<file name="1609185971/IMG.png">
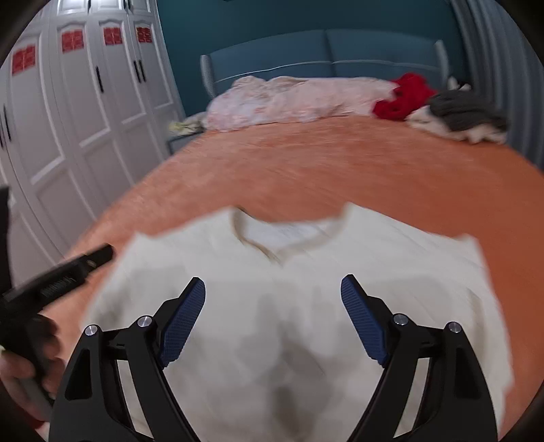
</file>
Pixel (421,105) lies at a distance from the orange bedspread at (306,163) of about 79 cm.
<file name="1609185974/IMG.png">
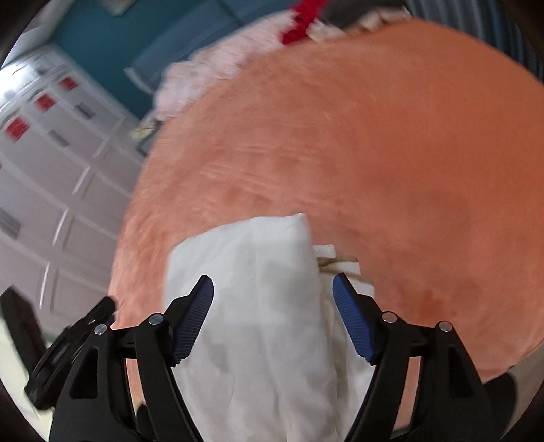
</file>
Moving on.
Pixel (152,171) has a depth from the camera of 83 cm.
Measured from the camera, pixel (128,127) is 159 cm away.
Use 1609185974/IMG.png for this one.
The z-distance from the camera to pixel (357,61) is 47 cm.
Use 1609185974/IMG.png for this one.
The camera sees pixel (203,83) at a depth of 104 cm.
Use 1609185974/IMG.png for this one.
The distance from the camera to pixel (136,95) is 146 cm.
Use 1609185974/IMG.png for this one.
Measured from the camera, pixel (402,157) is 27 cm away.
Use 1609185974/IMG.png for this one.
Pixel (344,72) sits 46 cm from the camera.
